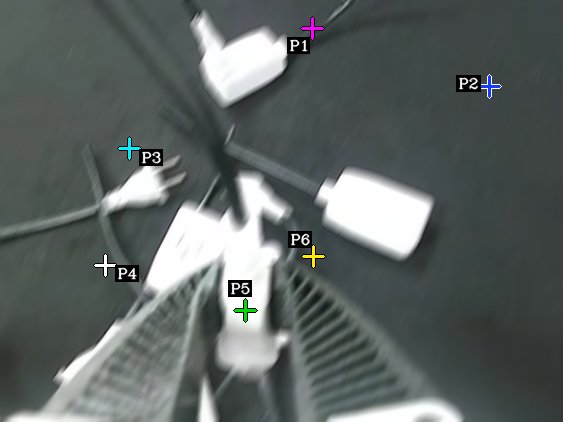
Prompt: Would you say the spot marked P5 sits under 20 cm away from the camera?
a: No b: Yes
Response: b

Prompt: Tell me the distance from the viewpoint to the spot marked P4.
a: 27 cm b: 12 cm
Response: a

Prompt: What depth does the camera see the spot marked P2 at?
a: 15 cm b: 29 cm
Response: b

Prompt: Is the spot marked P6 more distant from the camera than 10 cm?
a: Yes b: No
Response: a

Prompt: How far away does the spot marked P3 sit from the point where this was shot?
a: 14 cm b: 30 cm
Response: b

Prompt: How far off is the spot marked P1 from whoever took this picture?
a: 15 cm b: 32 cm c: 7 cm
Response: b

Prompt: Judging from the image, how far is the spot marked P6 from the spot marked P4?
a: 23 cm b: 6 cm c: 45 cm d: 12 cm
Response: d

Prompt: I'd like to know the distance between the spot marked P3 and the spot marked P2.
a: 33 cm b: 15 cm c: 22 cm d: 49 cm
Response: c

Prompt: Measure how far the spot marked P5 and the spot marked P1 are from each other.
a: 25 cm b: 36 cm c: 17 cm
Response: a

